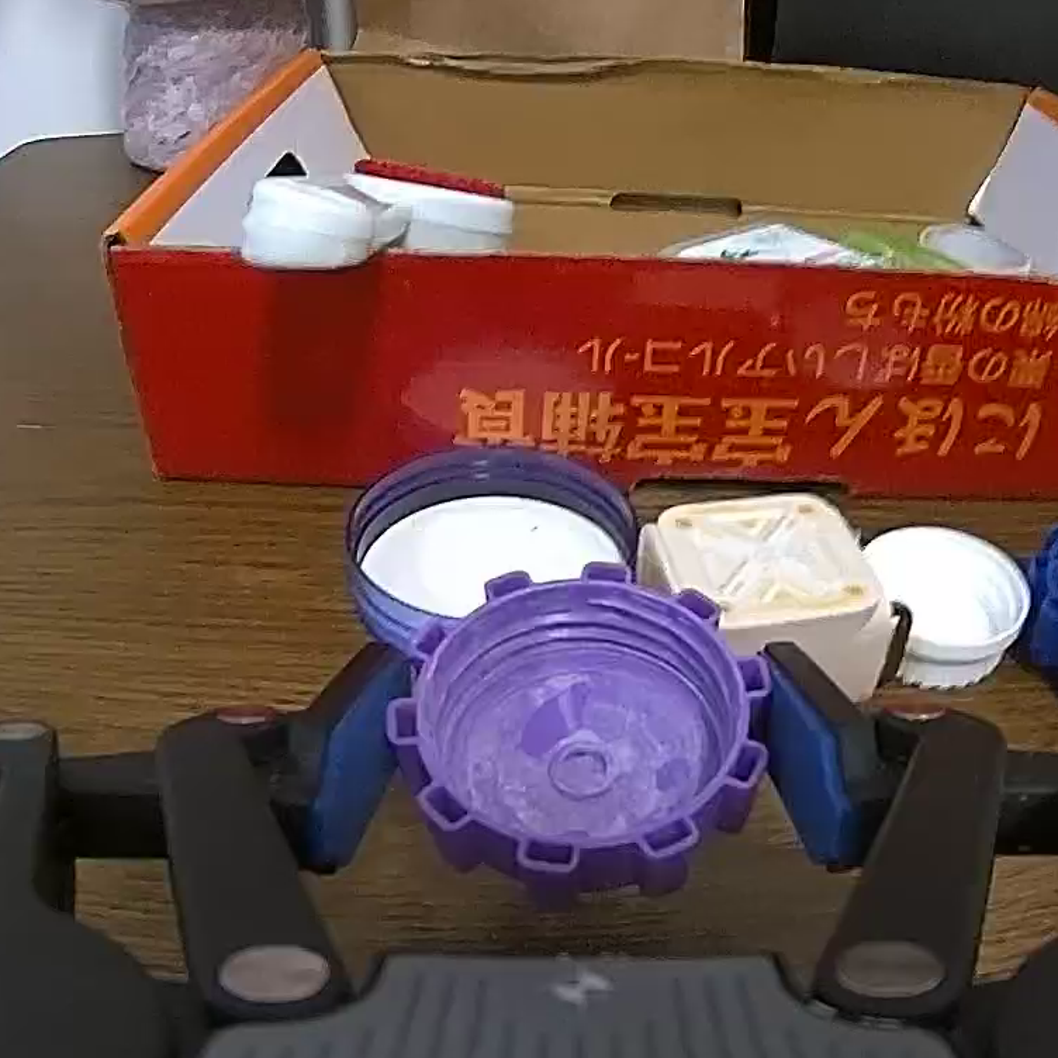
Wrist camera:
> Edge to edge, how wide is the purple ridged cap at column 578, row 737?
4.6 cm, roughly.
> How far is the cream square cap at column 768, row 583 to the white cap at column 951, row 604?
Close to 5.1 cm.
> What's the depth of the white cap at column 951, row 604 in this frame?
22.1 cm.
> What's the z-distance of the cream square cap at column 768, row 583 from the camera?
20.1 cm, roughly.
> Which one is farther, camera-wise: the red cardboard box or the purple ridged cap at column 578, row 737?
I think the red cardboard box.
